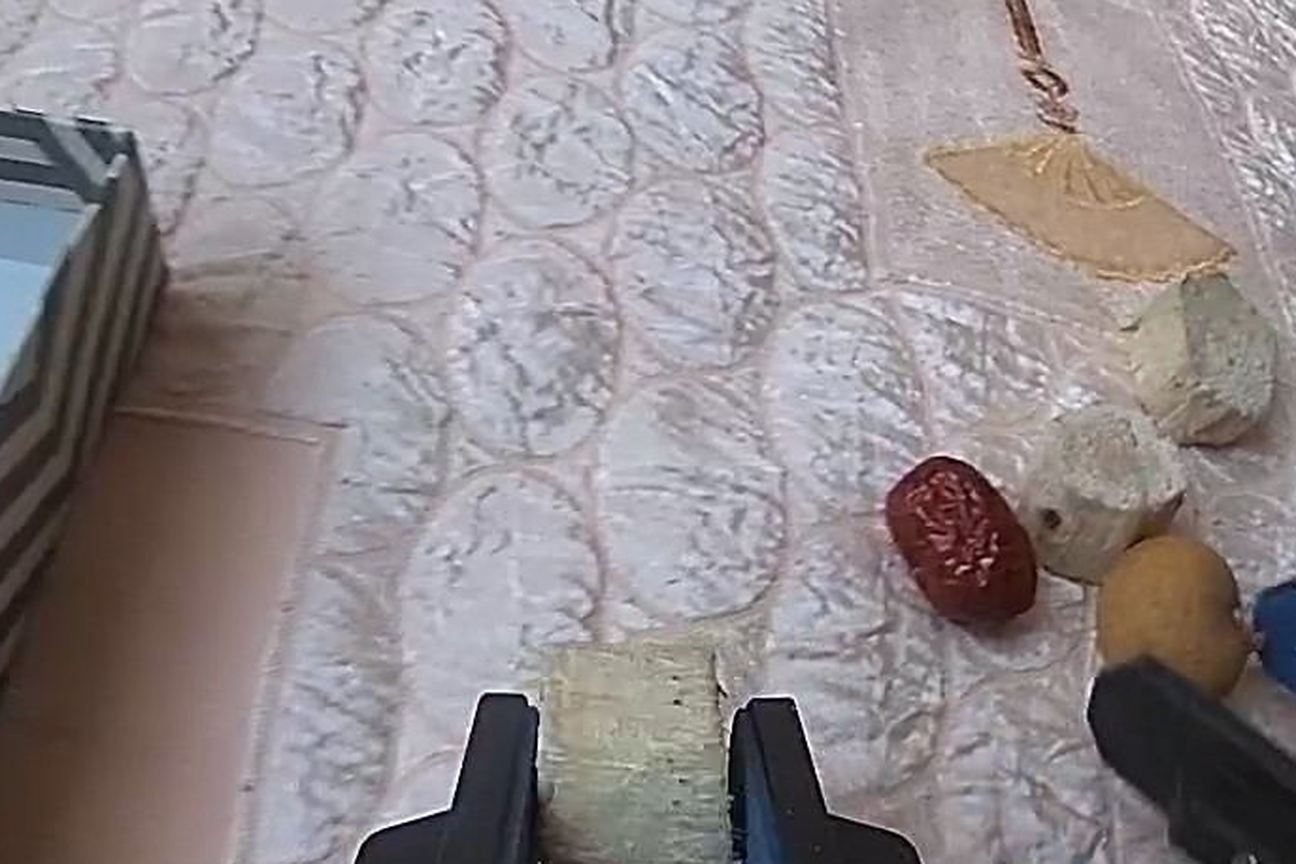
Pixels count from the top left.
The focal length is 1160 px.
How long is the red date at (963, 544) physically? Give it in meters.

Best guess, 0.028 m.

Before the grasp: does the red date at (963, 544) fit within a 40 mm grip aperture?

yes

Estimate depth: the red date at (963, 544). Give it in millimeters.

Looks like 172 mm.

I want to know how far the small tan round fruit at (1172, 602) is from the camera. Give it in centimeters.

It's roughly 16.2 cm from the lens.

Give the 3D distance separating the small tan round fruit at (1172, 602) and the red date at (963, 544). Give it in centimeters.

About 3.4 cm apart.

